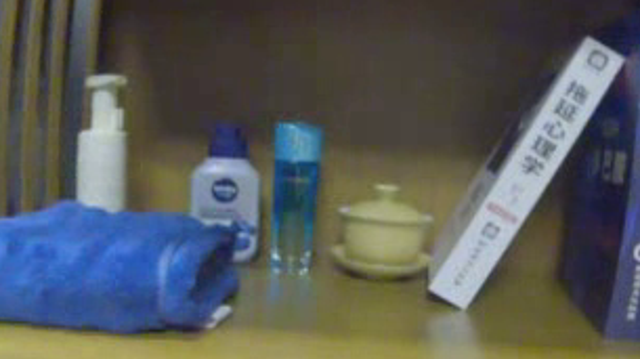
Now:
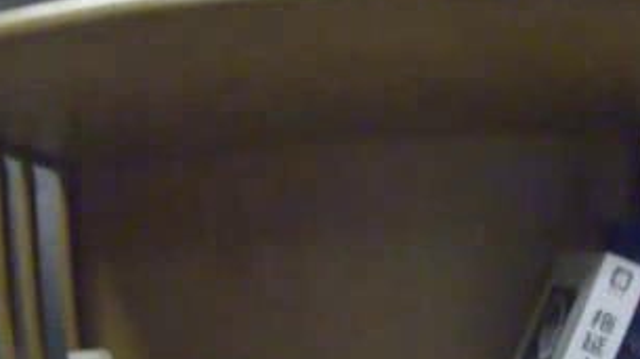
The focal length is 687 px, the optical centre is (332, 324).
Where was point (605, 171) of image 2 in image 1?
[605, 5]
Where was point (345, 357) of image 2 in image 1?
[340, 128]
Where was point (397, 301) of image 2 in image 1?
[395, 84]
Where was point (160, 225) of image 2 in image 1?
out of view
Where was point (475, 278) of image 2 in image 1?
[470, 74]
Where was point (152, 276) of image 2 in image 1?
[172, 40]
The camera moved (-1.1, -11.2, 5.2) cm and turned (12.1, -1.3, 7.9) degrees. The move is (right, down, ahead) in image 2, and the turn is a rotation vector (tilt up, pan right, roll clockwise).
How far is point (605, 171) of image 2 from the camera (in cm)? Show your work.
In image 1: (605, 5)
Lens distortion: too large to triangulate
Depth by eye ≈ 59.8 cm
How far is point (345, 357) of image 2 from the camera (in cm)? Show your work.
In image 1: (340, 128)
Lens distortion: too large to triangulate
Depth by eye ≈ 61.6 cm
